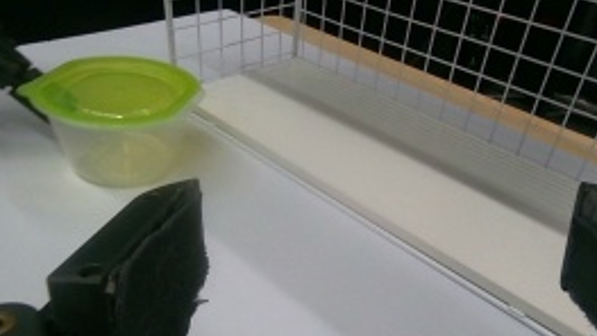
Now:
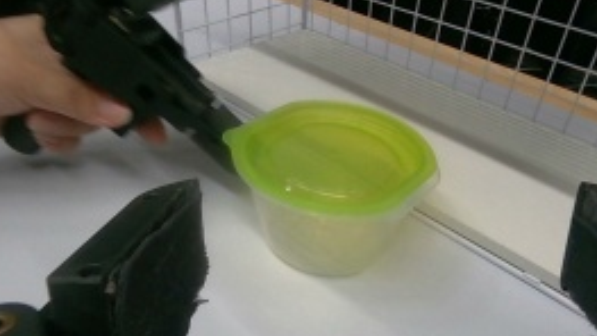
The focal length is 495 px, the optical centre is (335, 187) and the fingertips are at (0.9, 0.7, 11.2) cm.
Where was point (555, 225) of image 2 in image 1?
[539, 260]
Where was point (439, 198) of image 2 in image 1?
[420, 226]
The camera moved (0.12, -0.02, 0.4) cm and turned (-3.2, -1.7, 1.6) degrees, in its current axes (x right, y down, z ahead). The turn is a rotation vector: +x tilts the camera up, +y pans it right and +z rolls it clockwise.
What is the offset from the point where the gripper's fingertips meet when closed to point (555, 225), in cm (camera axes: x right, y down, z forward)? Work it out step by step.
Match in image 1: (539, 260)
Lens distortion: small
Without the rotation = (539, 260) rotated by (3.2, 1.7, -1.6) degrees = (557, 227)
Disparity in x = 557 - 555 = 2 px, too small to triangulate
Depth ~ 30.3 cm
Right of the camera = (x - centre x) * depth / focal length = (555 - 335) * 30.3 / 495 = 13.5 cm
Down from the camera = (y - centre y) * depth / focal length = (225 - 187) * 30.3 / 495 = 2.3 cm
Offset = (right, down, depth) - fingertips = (13.5, 2.3, 30.3) - (0.9, 0.7, 11.2) = (12.6, 1.6, 19.1) cm
Between the fingers? no
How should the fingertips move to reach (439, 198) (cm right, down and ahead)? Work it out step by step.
Match in image 1: (420, 226)
Lens distortion: small
Without the rotation = (420, 226) rotated by (3.2, 1.7, -1.6) degrees = (436, 196)
Disparity in x = 436 - 439 = -3 px, too small to triangulate
Depth ~ 31.7 cm
Right of the camera = (x - centre x) * depth / focal length = (439 - 335) * 31.7 / 495 = 6.7 cm
Down from the camera = (y - centre y) * depth / focal length = (198 - 187) * 31.7 / 495 = 0.7 cm
Offset = (right, down, depth) - fingertips = (6.7, 0.7, 31.7) - (0.9, 0.7, 11.2) = (5.8, 0.0, 20.5) cm
Between the fingers? no
